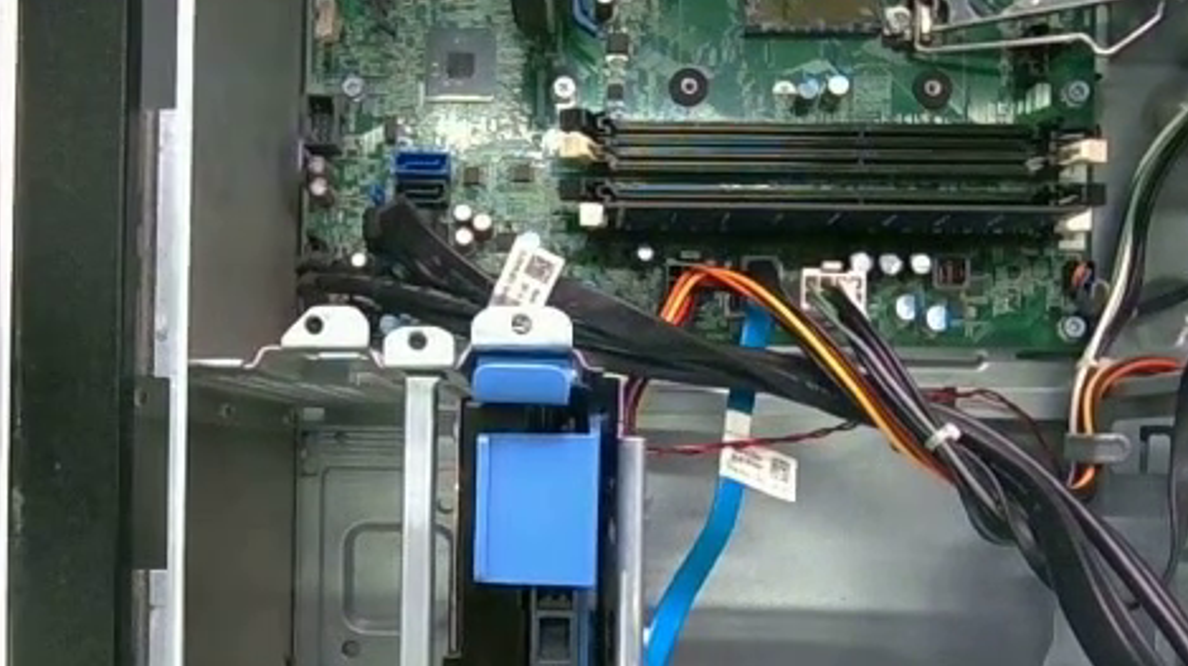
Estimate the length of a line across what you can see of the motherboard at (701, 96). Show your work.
Physical size: about 24.3 cm
Endpoints: (307, 96), (1098, 96)
Size in the image = 1098 - 307 = 791 px
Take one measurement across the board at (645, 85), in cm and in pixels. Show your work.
Physical size: about 24.5 cm
Endpoints: (309, 75), (1099, 100)
Size in the image = sqrt((1099 - 309)^2 + (100 - 75)^2) = 790 px
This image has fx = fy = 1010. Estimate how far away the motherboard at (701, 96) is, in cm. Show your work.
Distance from the camera = focal length * physical size / size in the image = 1010 * 24.3 / 791 = 31.0 cm
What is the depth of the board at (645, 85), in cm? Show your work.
Distance from the camera = focal length * physical size / size in the image = 1010 * 24.5 / 790 = 31.3 cm
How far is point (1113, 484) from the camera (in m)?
0.278
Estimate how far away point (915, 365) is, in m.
0.313
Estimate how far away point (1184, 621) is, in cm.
21.9
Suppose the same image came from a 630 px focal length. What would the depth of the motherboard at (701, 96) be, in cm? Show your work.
Distance from the camera = focal length * physical size / size in the image = 630 * 24.3 / 791 = 19.4 cm
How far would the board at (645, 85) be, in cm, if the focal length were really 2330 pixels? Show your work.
Distance from the camera = focal length * physical size / size in the image = 2330 * 24.5 / 790 = 72.3 cm
